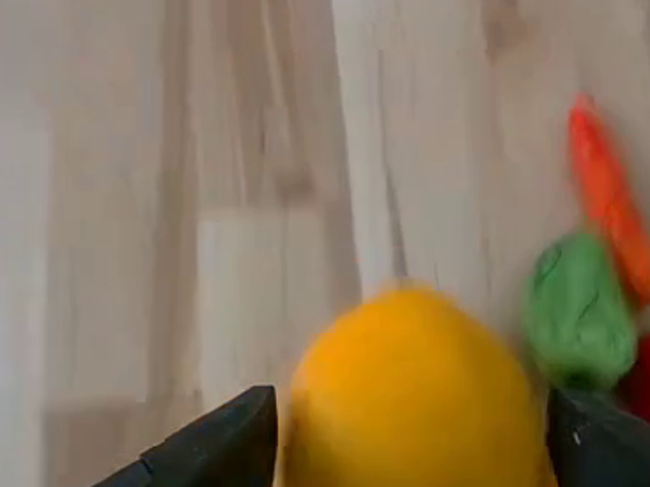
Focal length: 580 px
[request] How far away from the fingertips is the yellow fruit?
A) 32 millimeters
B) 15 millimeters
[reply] B)
